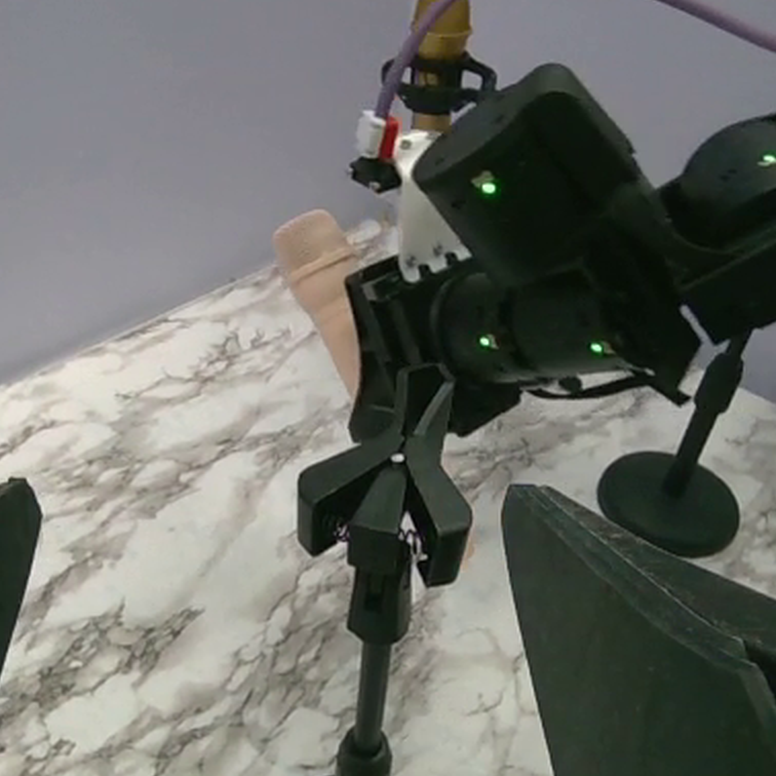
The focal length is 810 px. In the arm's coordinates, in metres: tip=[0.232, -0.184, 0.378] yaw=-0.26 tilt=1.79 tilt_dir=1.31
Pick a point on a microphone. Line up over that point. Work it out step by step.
Microphone: at (315, 269)
Where the gripper would land: below the image
Error right in the image ≈ 0.012 m
Error up in the image ≈ 0.303 m
Image right, in the arm's axes = (cos(yaw), sin(yaw)) = (cos(-0.26), sin(-0.26)) = (0.966, -0.257)
Image up, in the arm's axes = (-sin(yaw), cos(yaw)) = (0.257, 0.966)
Move = error right × image right + error up × image up = 0.012 × (0.966, -0.257) + 0.303 × (0.257, 0.966) = (0.089, 0.290) m
New position = tip + move = (0.232, -0.184) + (0.089, 0.290) = (0.321, 0.106) m
Distance to move = √(0.089² + 0.290²) = 0.303 m
Lined up already (within 0.02 m)? 0.303 ≥ 0.02, so no
